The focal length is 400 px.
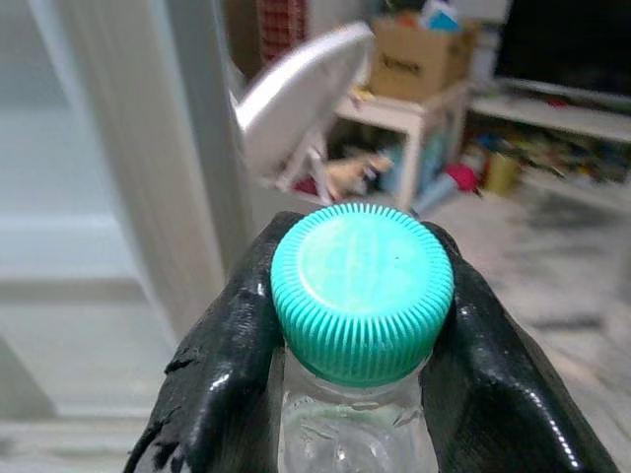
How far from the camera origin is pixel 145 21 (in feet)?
0.711

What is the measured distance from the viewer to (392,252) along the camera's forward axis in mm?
70

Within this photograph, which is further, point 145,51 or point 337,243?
point 145,51

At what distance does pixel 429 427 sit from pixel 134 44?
0.752 feet

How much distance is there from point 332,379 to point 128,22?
21.8 cm

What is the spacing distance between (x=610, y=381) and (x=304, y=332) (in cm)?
115.4

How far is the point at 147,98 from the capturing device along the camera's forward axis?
9.11 inches

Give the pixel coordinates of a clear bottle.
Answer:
[357, 434]

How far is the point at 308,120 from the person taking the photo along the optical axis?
0.556 metres

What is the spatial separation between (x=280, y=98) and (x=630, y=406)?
102.1 centimetres

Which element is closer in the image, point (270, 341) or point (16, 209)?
point (270, 341)

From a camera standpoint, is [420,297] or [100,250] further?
[100,250]

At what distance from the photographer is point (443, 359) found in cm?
6.7

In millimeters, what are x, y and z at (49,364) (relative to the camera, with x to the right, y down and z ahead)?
(-317, 160, 482)

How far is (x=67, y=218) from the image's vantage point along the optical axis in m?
0.318

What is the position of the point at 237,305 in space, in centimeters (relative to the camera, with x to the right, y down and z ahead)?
(-1.2, 1.2, 6.3)

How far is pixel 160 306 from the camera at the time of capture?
0.288 metres

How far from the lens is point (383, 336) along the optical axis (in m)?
0.062
